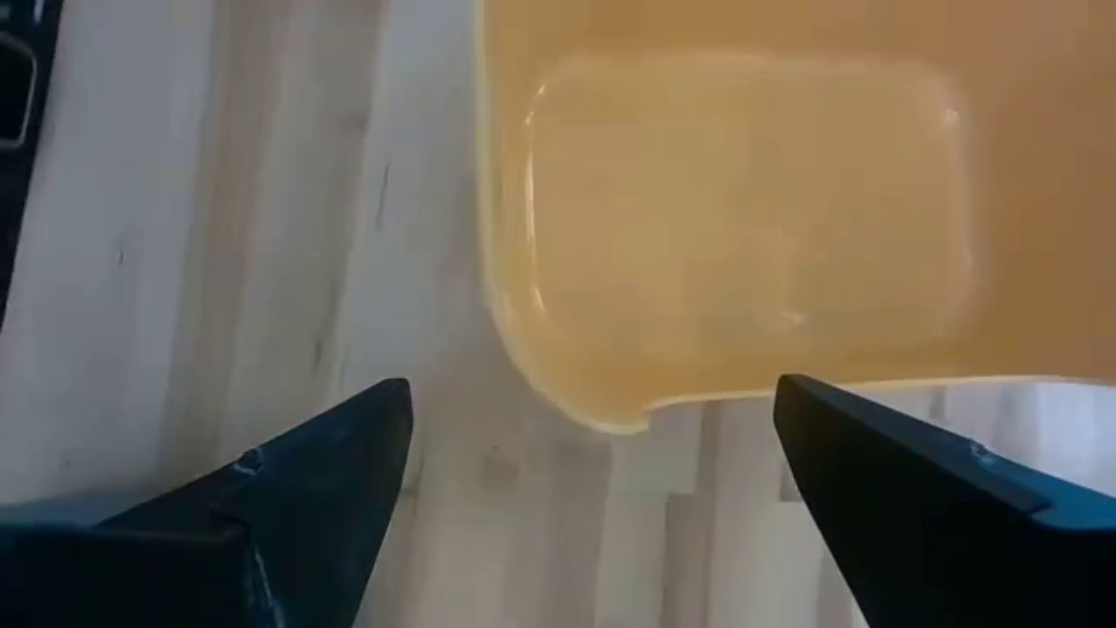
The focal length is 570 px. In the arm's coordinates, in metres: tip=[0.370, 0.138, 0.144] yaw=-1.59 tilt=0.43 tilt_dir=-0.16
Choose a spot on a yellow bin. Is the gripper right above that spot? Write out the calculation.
Yellow bin: at (799, 177)
Spot straight below the gripper: (554, 373)
Error right in the image ≈ 0.124 m
Error up in the image ≈ 0.099 m
Image right, in the arm's axes = (cos(yaw), sin(yaw)) = (cos(-1.59), sin(-1.59)) = (-0.019, -1.000)
Image up, in the arm's axes = (-sin(yaw), cos(yaw)) = (1.000, -0.019)
Move = error right × image right + error up × image up = 0.124 × (-0.019, -1.000) + 0.099 × (1.000, -0.019) = (0.097, -0.126) m
New position = tip + move = (0.370, 0.138) + (0.097, -0.126) = (0.467, 0.012) m
Length of the move = √(0.097² + (-0.126)²) = 0.159 m
Lined up (within 0.02 m)? 0.159 ≥ 0.02, so no
